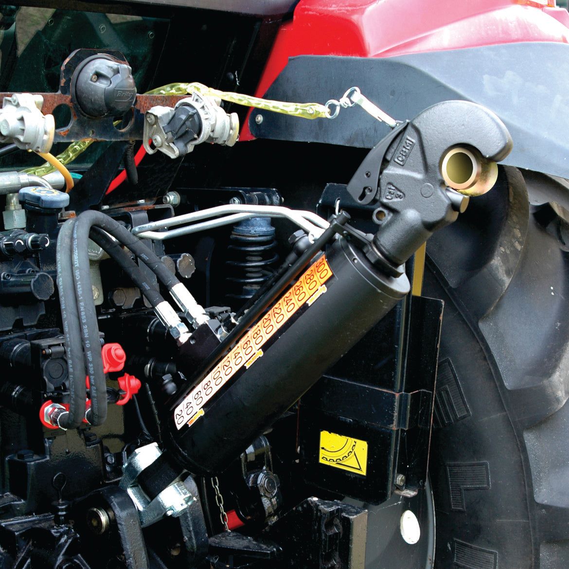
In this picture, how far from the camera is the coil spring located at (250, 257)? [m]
It's roughly 2.095 m from the lens.
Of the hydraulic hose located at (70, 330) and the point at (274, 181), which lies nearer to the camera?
The hydraulic hose located at (70, 330) is in front.
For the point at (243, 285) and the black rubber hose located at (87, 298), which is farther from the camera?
That would be the point at (243, 285).
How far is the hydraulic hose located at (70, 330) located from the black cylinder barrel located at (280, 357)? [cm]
Approximately 30.5 cm.
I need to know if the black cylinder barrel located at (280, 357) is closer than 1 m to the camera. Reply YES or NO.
NO.
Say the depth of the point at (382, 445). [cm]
The point at (382, 445) sits about 189.7 cm away.
